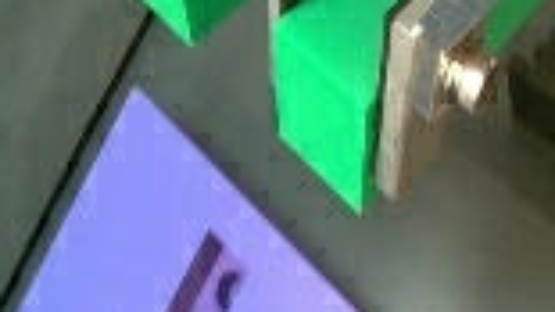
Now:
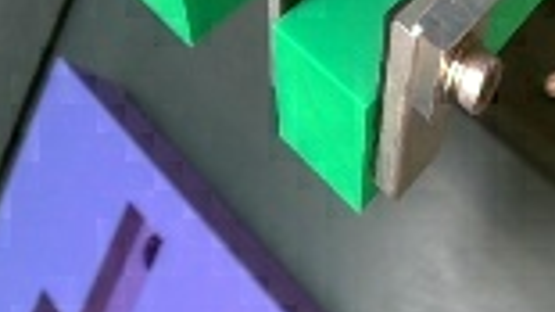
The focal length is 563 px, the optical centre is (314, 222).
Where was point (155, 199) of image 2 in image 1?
[241, 227]
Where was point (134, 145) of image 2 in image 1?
[217, 172]
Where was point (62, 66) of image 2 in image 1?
[138, 95]
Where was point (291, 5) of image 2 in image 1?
on the gripper
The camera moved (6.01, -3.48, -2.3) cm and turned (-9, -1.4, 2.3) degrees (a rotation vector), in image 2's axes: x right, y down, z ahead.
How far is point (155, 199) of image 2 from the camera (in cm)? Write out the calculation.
Same point in image 1: (241, 227)
Lens distortion: small
Corrected for the turn = (241, 227) rotated by (9, 1.4, -2.3) degrees = (253, 141)
Parallax in x = 253 − 155 = 98 px
Pixels from centre = 253 − 314 = -61 px
Depth = (focal length × move right − pixels from centre × move ahead) ÷ parallax = (563 × 6.01 − (-61) × (-2.3)) ÷ 98 = (3383.63 − 140.3) ÷ 98 = 3243.33 ÷ 98 = 33.1 cm
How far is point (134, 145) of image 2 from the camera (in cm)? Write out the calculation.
Same point in image 1: (217, 172)
Lens distortion: small, but non-square pixels can throw off triangulation
Estimated depth ≈ 34.4 cm
